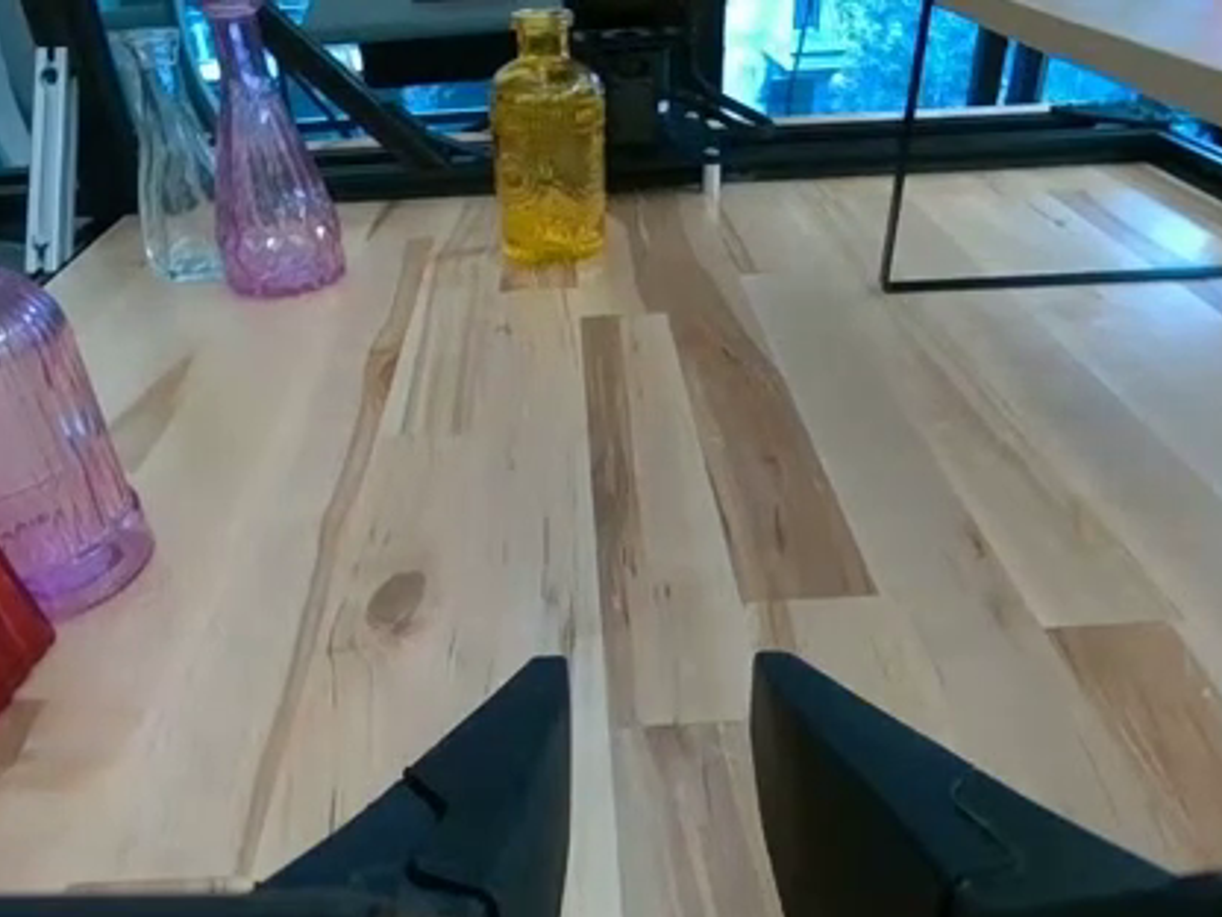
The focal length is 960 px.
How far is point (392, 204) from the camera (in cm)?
66.6
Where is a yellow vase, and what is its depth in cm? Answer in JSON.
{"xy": [544, 89], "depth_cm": 50.9}
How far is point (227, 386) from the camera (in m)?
0.444
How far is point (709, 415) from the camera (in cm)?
40.1
